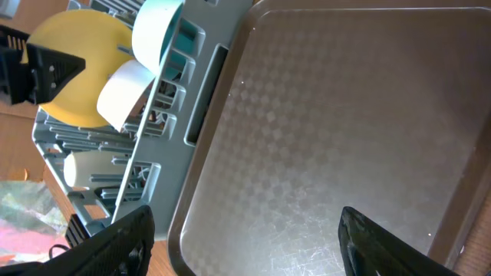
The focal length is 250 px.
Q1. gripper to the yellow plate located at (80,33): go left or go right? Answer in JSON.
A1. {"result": "left"}

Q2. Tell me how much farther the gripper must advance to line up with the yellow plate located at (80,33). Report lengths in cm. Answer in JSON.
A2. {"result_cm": 28.7}

